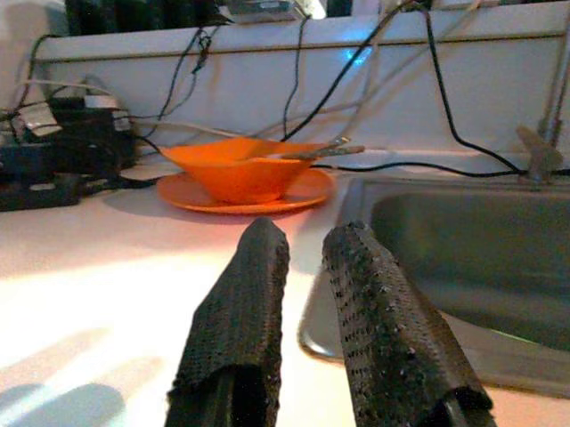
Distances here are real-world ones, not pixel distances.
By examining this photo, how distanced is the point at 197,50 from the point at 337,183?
0.337 metres

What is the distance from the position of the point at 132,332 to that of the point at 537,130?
0.579 m

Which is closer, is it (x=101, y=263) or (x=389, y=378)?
(x=389, y=378)

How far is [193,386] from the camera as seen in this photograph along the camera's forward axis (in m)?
0.055

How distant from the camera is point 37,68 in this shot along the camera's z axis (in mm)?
706

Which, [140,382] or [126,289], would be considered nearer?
[140,382]

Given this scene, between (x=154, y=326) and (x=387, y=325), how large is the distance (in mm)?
184

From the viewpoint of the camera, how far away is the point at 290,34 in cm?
55.8

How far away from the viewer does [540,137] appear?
468mm

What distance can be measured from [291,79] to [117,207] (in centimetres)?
33.4

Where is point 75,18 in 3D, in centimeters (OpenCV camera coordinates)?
(-41.8, -37.9, 70.4)

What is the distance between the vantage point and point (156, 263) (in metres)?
0.287

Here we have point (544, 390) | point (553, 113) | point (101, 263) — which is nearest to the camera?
point (544, 390)

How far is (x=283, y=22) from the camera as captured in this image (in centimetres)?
55.5

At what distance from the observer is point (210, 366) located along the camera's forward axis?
0.184 ft

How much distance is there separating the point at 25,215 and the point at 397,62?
538mm

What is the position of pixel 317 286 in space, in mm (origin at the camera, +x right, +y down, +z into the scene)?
(22, 53, 240)

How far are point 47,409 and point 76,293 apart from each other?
105 mm

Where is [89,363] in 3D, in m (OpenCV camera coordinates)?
(-0.101, 0.081, 0.182)

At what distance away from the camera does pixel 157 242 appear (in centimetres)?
33.0

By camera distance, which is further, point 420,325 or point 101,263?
point 101,263

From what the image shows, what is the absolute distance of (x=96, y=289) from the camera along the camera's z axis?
0.252m

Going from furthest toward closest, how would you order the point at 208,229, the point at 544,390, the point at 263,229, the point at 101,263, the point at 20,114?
the point at 20,114 → the point at 208,229 → the point at 101,263 → the point at 544,390 → the point at 263,229
